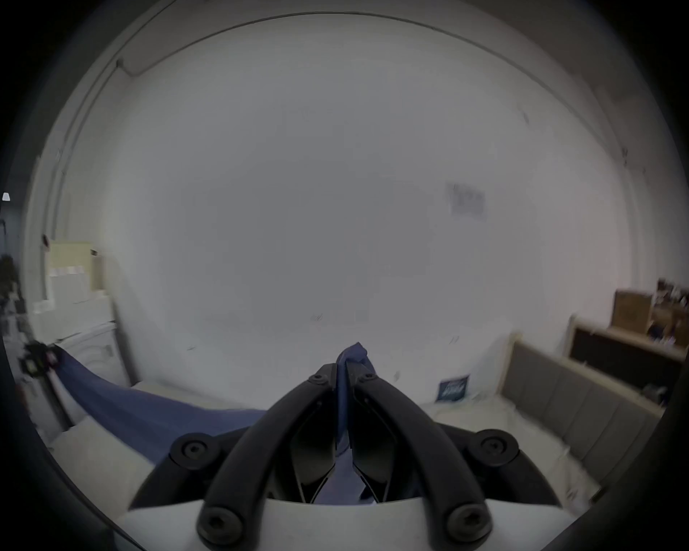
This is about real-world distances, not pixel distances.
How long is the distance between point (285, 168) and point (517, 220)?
1.15 metres

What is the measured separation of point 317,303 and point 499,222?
93.7 cm

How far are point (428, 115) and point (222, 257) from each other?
117.2 cm

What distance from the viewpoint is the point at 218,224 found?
0.75 m

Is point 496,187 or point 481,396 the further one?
point 496,187

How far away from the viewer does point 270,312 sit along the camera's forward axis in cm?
79.0

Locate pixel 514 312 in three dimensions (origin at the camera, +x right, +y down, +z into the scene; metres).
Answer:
(0.884, 0.195, 0.823)

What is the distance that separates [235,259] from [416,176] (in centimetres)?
83.1

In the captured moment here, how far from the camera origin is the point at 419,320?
815mm

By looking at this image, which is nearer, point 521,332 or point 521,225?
point 521,332

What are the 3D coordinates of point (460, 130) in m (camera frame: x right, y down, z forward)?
(0.592, -0.738, 0.769)

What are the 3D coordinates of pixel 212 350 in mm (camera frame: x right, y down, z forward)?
(-616, 351, 795)

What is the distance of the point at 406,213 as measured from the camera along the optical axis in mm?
786

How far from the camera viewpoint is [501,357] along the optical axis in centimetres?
83.3

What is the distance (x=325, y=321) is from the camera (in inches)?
31.55

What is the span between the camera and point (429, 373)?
0.83m

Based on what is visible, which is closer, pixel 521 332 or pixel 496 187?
pixel 521 332

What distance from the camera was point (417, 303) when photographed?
0.81m

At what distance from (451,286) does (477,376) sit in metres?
0.53

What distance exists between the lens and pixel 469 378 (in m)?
0.84

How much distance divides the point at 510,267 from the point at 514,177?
51.2cm
